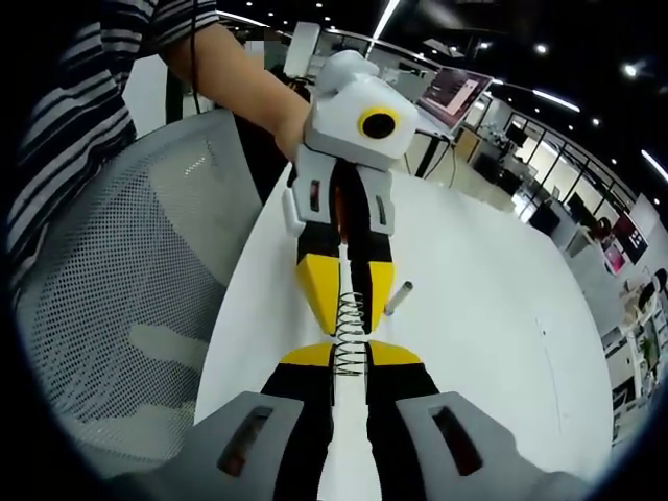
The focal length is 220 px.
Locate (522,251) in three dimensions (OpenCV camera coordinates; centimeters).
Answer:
(55.5, 0.8, 52.0)

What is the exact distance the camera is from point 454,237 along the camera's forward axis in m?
0.44

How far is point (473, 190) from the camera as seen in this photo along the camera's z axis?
330.1 centimetres

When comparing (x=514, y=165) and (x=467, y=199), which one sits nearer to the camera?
(x=467, y=199)

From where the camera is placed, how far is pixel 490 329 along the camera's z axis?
283mm

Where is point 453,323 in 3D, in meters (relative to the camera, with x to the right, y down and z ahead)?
(0.159, 0.107, 0.278)

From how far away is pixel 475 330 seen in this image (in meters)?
0.28

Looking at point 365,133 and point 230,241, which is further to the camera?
point 230,241

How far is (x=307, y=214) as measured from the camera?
0.14m

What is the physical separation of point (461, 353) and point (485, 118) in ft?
21.55

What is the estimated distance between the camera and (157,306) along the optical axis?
0.16 metres

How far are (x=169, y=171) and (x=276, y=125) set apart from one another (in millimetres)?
126

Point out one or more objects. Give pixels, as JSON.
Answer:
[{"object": "mesh chair", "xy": [137, 314]}]

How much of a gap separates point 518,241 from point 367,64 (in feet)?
2.33

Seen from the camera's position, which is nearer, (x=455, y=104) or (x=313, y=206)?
(x=313, y=206)

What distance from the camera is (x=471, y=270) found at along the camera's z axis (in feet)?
1.23

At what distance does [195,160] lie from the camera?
203 millimetres

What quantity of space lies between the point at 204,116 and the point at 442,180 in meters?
3.47
